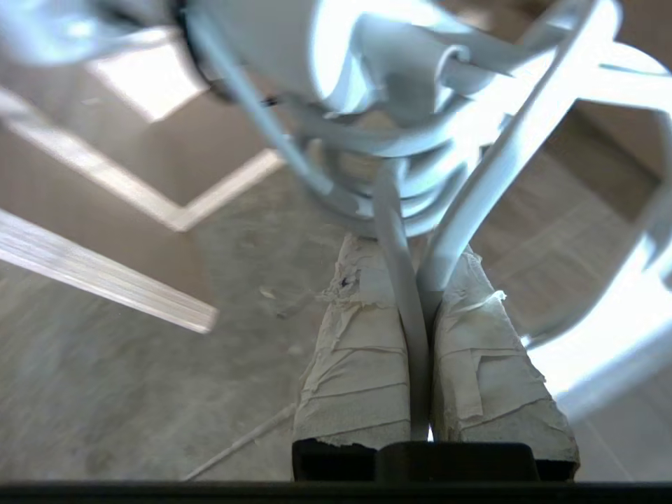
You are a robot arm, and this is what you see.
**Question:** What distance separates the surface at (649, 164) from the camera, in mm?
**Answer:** I'd estimate 363 millimeters.

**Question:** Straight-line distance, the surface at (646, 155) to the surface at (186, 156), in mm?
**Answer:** Close to 399 millimeters.

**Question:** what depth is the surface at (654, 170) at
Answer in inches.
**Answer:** I'd say 14.2 inches.

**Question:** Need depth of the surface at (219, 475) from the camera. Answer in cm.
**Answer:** Around 41.1 centimeters.

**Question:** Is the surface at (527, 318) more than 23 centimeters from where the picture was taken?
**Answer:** yes

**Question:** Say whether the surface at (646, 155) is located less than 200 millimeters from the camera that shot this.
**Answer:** no

